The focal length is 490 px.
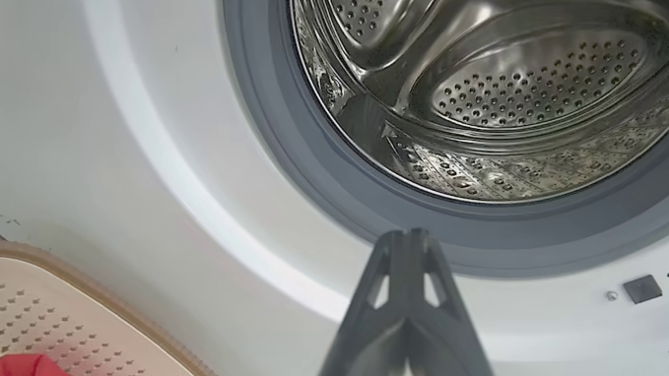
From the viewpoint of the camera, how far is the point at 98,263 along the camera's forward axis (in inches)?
18.36

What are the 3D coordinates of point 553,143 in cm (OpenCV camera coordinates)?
(31.4, -6.7, 66.9)

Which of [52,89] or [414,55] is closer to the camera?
[52,89]

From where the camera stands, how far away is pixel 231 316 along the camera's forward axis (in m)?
0.46

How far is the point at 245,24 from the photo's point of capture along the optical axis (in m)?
0.32

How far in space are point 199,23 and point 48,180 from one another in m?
0.20

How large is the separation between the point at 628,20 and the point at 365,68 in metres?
0.36

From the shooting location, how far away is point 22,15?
33.8 centimetres

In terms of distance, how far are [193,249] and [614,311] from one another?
34.2 centimetres

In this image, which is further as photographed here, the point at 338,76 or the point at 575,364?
the point at 338,76

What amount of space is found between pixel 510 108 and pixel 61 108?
1.806 ft

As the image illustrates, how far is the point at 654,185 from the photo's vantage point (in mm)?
304

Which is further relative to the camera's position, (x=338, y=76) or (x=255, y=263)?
(x=338, y=76)

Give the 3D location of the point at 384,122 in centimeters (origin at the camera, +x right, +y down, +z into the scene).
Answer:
(7.4, -9.7, 72.1)

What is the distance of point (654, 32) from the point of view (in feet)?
1.86

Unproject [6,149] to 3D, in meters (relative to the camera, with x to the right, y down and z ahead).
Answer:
(-0.250, -0.029, 0.414)

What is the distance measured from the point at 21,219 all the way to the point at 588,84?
672 millimetres

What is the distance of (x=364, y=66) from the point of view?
2.372 feet

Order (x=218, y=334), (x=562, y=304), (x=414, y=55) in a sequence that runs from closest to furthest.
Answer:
(x=562, y=304) < (x=218, y=334) < (x=414, y=55)

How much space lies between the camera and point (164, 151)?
0.38 m

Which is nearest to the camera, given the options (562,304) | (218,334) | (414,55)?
(562,304)

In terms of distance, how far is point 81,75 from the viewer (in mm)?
351

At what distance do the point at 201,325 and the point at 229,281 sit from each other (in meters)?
0.08
